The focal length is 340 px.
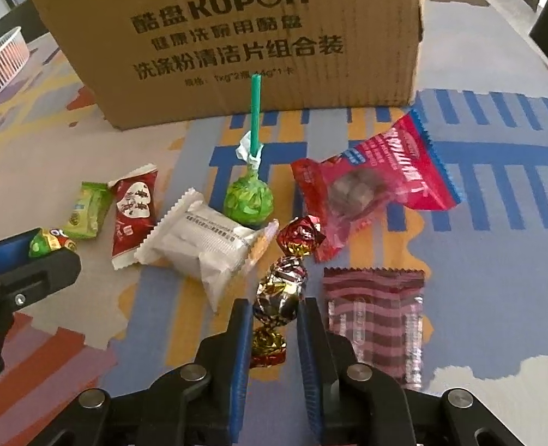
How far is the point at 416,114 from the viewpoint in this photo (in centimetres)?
15.7

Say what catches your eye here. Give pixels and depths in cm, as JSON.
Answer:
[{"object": "white packet", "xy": [210, 249], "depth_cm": 14.5}, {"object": "green bar", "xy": [88, 209], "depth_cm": 19.5}, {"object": "red sachet", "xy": [132, 216], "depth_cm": 17.6}, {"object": "cardboard box", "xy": [237, 33], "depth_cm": 16.8}, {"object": "pink-red pouch", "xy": [371, 186], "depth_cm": 14.9}, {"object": "twist-wrapped candy", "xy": [278, 306], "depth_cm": 11.6}]

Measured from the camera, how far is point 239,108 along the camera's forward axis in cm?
22.3

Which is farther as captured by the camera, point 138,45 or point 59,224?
point 59,224

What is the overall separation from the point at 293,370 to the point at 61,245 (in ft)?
0.438

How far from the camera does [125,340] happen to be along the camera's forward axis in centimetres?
15.8

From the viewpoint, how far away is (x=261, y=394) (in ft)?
0.439

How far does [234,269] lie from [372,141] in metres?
0.090

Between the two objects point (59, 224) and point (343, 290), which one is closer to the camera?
point (343, 290)

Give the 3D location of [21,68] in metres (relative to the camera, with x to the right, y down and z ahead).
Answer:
(-0.512, -0.310, 0.484)

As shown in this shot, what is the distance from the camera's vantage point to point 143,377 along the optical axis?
146 millimetres

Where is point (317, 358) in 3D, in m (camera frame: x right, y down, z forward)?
(0.011, 0.035, 0.082)

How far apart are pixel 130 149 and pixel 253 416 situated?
8.01 inches

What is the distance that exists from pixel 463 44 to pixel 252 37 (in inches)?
8.05

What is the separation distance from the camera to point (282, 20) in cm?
15.8

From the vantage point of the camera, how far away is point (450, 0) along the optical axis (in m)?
0.292

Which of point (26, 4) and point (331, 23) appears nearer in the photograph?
point (331, 23)

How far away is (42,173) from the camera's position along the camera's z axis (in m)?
0.254
